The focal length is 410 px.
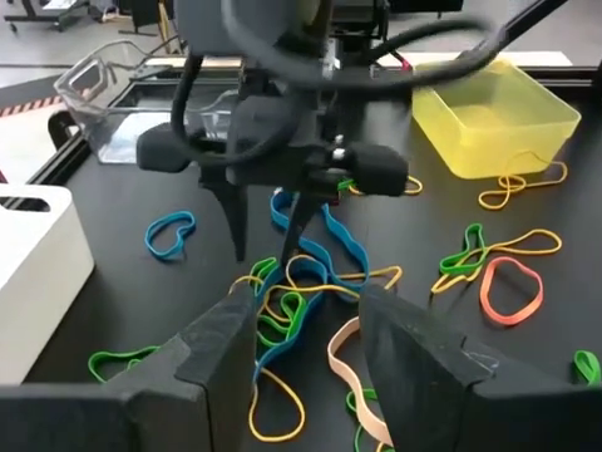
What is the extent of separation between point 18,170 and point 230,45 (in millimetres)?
2360

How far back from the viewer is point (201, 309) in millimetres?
349

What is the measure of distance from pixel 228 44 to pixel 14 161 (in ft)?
8.06

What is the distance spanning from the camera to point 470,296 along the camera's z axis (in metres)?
0.35

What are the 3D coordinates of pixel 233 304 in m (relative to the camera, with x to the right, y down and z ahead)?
(-0.015, 0.017, 0.090)

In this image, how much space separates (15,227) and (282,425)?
1.035ft

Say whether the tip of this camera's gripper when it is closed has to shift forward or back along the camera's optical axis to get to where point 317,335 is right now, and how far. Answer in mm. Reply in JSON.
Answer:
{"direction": "forward", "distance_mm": 219}

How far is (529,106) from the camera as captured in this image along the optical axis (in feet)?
1.69

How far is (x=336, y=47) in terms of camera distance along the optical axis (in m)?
0.62

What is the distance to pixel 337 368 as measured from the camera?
0.30 m

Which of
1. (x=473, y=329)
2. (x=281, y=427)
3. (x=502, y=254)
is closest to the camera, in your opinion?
(x=281, y=427)

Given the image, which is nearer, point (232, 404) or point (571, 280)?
point (232, 404)

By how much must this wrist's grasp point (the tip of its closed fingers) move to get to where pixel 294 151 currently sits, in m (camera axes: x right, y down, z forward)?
(-0.006, -0.060, 0.111)

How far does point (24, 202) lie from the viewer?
383 mm

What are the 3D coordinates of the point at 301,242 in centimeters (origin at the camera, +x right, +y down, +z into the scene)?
(0.0, 1.6, 39.2)

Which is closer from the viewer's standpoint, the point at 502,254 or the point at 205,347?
the point at 205,347

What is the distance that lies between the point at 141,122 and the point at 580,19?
12.546ft

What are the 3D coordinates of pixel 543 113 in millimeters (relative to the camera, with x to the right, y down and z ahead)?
(280, -130, 489)

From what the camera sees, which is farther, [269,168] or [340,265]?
[340,265]

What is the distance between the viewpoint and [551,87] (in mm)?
613

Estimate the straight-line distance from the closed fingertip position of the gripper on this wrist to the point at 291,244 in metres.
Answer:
0.20

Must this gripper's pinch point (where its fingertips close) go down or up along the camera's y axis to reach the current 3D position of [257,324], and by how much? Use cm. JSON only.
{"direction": "down", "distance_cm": 6.2}

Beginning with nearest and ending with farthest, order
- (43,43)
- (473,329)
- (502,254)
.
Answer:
1. (473,329)
2. (502,254)
3. (43,43)

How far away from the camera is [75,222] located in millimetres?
348

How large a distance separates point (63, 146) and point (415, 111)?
48.5 cm

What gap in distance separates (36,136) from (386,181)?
2626mm

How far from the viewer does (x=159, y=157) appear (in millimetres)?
270
